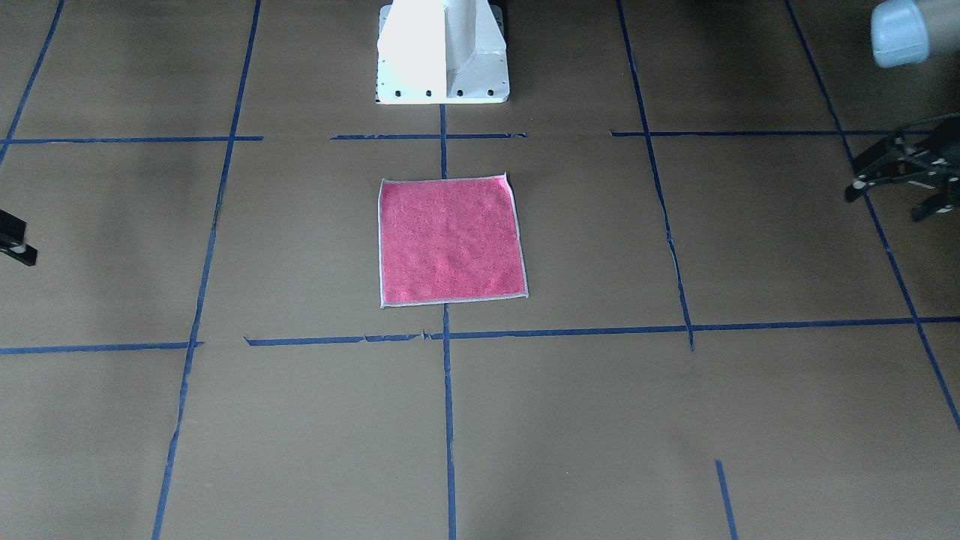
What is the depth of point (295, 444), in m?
0.756
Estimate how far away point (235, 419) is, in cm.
76.9
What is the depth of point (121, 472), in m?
0.726
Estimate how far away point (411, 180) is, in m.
0.942
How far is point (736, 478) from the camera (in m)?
0.761
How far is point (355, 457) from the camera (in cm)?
75.3
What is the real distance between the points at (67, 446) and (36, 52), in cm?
80.0
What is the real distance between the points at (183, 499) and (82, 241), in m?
0.475
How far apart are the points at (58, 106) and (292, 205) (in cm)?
50.0
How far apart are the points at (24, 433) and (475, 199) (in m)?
0.770
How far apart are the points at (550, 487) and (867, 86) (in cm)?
106.6
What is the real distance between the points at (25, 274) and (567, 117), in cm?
98.3
